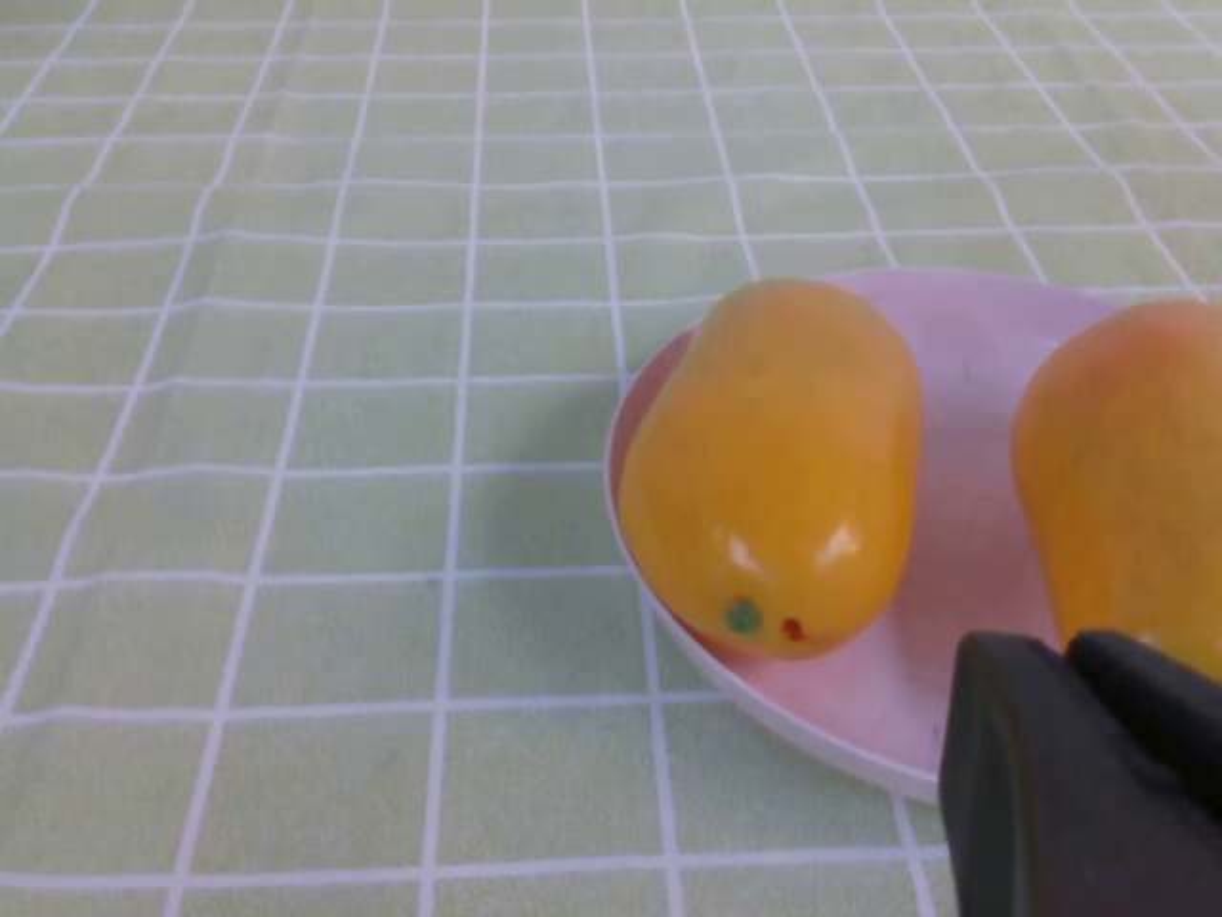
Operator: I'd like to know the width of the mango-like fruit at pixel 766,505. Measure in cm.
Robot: 6.2 centimetres
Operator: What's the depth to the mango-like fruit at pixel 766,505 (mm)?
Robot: 226 millimetres
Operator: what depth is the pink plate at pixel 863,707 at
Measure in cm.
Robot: 25.5 centimetres
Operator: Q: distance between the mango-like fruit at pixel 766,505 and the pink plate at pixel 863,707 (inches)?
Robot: 2.3 inches
